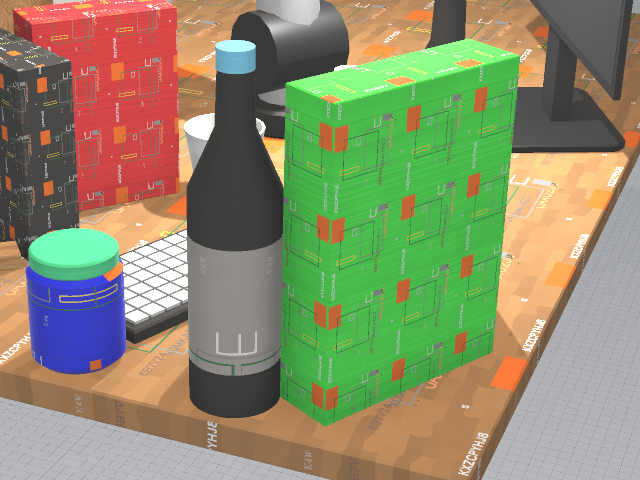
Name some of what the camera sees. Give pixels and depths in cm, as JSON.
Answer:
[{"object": "jar", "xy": [76, 301], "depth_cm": 112.5}]

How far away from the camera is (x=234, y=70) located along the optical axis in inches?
39.54

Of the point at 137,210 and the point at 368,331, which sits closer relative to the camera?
the point at 368,331

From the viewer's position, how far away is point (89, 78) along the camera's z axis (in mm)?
1410

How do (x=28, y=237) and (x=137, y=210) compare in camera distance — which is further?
(x=137, y=210)

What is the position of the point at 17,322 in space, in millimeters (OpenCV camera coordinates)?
(-275, 75, 1240)

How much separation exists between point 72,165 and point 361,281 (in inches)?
15.93

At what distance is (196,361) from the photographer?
110.0cm

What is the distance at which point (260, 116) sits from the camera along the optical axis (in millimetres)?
1669

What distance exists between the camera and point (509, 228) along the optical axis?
4.777 ft

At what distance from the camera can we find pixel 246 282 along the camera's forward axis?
1055mm

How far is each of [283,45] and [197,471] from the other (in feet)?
3.508

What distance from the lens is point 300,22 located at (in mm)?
1645

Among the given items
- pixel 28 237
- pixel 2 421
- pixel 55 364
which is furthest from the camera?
pixel 2 421

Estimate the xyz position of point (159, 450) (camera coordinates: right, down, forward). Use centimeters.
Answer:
(-29.5, 38.8, 251.3)

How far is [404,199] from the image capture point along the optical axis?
1.065 metres

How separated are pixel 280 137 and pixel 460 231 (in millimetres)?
585

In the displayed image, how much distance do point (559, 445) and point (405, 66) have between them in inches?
64.40
